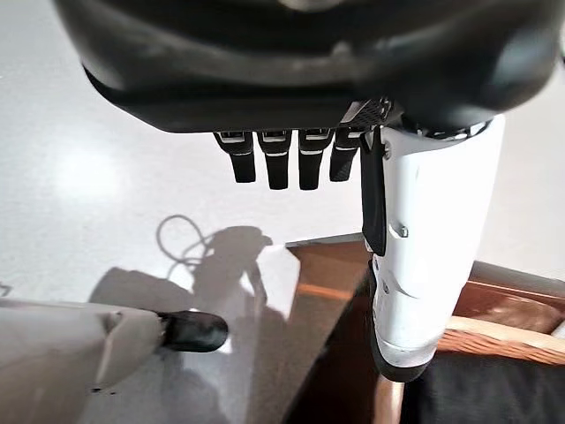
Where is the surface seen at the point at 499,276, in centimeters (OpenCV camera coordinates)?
(23.0, 7.6, 31.5)

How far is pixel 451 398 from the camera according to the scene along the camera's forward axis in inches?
7.32

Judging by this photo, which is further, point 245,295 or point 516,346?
point 245,295

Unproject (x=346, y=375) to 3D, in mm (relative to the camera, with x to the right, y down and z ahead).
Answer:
(54, 164, 278)

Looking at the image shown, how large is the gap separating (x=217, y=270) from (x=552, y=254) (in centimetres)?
103.0

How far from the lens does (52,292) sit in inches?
18.34

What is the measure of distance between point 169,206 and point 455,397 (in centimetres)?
52.5

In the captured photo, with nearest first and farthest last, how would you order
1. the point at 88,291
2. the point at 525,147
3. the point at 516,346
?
the point at 516,346
the point at 88,291
the point at 525,147

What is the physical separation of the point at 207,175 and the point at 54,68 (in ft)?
1.219

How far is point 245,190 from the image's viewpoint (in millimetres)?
619

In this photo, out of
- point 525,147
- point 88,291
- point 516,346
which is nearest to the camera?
point 516,346

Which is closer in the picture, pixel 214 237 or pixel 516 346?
pixel 516 346

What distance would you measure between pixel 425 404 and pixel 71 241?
566 millimetres

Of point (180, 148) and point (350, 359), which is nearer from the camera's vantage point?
point (350, 359)

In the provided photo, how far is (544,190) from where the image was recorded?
0.980 metres

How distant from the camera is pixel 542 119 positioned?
1.087m

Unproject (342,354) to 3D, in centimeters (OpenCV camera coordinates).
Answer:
(5.1, 14.8, 28.6)

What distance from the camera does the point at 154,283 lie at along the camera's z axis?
51.1 cm

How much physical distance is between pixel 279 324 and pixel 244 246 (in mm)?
168

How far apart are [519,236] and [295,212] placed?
0.744m

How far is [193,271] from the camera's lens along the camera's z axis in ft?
1.759

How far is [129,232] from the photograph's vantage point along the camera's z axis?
52.5 cm

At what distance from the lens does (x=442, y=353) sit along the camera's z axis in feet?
0.684
